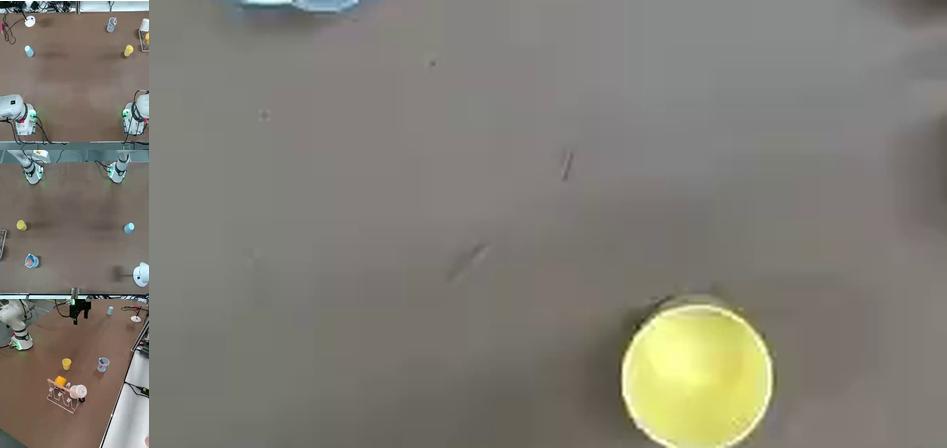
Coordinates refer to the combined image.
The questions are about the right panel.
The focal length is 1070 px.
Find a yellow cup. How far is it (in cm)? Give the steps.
Position in the image: (700, 377)
Opposite edges: (621, 377), (772, 377)
Apparent size = 772 − 621 = 151 px
Real size ≈ 7.8 cm
Distance from the camera = focal length × real size / apparent size = 1070 × 7.8 / 151 = 55.3 cm
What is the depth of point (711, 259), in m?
0.619
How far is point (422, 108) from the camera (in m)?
0.618
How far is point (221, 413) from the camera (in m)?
0.620
